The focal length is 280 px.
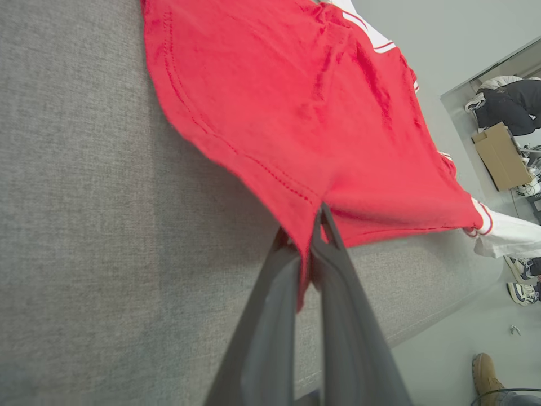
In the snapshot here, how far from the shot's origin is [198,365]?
0.148 metres

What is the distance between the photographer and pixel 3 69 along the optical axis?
0.410ft

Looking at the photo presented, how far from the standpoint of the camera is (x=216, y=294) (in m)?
0.159

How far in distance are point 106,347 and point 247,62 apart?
0.677ft

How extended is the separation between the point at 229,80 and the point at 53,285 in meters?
0.161

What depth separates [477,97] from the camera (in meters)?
2.615

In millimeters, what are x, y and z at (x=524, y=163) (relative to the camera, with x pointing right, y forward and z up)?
(2334, 2226, 358)

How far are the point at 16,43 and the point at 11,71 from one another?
1.6 centimetres

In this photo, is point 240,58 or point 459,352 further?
point 459,352

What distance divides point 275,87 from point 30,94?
161mm

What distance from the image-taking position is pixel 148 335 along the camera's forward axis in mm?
137

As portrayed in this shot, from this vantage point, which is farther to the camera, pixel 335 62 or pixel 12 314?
pixel 335 62

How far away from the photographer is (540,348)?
1610mm

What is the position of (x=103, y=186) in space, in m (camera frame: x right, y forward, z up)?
(-0.079, 0.137, 0.008)

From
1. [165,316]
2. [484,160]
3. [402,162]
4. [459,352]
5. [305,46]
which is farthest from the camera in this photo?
[484,160]

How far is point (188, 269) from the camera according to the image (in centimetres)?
15.2

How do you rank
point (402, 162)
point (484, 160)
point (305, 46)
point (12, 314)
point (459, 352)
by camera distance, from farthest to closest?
point (484, 160)
point (459, 352)
point (402, 162)
point (305, 46)
point (12, 314)

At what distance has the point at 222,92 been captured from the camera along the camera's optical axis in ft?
0.640

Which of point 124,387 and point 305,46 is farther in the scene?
point 305,46

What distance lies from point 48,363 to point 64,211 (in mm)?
62

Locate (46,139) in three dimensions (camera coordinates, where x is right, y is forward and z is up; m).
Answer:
(-0.100, 0.128, 0.028)

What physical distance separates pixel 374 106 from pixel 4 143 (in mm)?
333

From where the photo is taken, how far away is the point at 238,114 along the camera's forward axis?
192 mm
